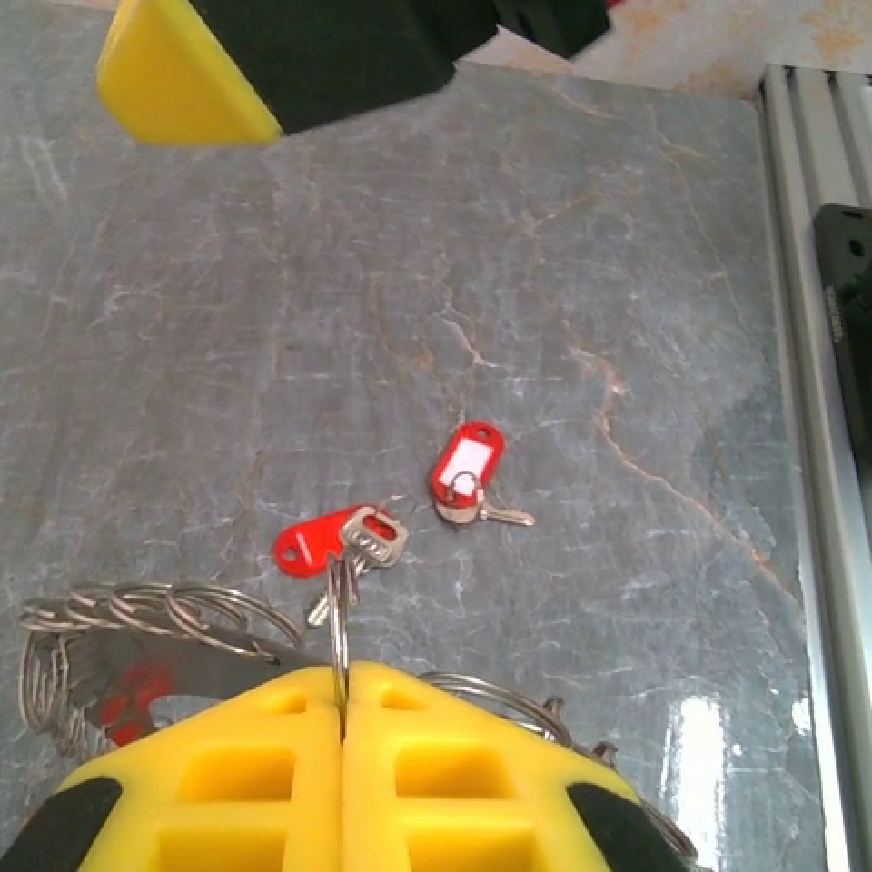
<question>If a zoomed-in crop is centered on the red key tag @ 302,545 and I want it on the red-tagged key @ 476,445 instead, which way do I slide the crop, left or right?</question>
<answer>right</answer>
<question>A person facing the same way as the camera: which side of the red key tag @ 302,545 is the red-tagged key @ 476,445 on for them, left or right?</question>
<answer>right</answer>
